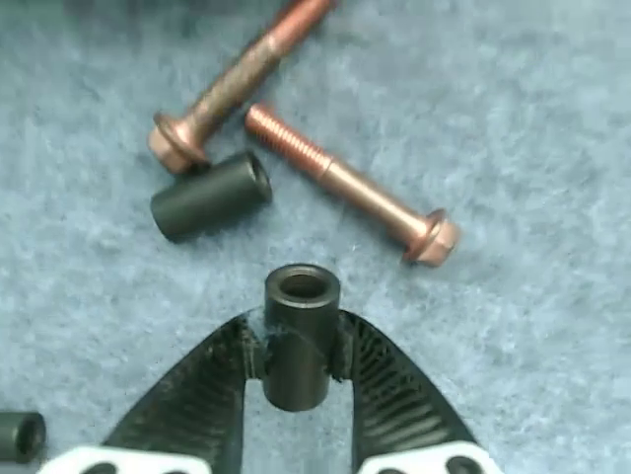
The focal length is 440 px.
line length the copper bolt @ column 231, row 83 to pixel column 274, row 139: 0.8 inches
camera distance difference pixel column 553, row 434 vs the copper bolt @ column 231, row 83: 1.4 inches
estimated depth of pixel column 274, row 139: 5.3 inches
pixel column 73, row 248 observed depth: 6.0 inches
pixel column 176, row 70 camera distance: 5.4 inches
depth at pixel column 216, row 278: 6.1 inches
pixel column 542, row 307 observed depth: 6.0 inches
